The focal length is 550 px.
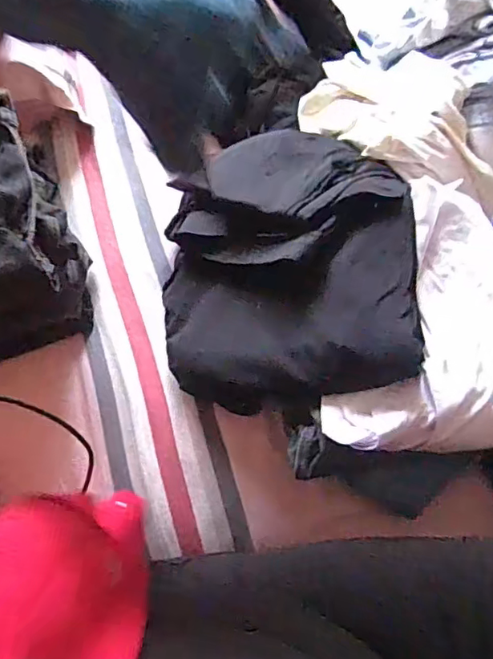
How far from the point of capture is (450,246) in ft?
1.875

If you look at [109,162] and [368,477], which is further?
[109,162]

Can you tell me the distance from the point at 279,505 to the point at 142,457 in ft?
0.504

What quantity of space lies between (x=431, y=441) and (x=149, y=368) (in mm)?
306

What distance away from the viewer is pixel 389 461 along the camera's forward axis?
1.818 feet

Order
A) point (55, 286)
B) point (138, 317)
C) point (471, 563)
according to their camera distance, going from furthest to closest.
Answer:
1. point (138, 317)
2. point (55, 286)
3. point (471, 563)

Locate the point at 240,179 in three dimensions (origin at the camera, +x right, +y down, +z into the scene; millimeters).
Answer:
(-7, -168, 620)

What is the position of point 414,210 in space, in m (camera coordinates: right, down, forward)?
(0.171, -0.121, 0.565)

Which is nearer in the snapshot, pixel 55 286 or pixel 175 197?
pixel 55 286

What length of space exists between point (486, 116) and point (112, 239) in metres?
0.470

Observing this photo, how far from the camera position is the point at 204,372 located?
0.567 metres

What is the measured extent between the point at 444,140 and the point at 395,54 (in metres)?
0.199

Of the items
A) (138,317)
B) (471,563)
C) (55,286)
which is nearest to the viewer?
(471,563)

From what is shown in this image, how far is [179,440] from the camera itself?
1.965ft

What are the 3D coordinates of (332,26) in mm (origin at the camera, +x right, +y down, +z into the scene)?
(121, -426, 779)

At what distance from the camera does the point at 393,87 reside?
0.706 meters

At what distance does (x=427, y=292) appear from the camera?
1.783 ft

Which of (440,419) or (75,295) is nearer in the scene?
(440,419)

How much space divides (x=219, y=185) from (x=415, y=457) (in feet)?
1.173

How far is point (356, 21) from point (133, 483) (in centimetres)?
74.6

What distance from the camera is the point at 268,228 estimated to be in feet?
1.900

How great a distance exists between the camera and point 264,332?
55.4 cm

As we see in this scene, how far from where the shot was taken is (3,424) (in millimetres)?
592
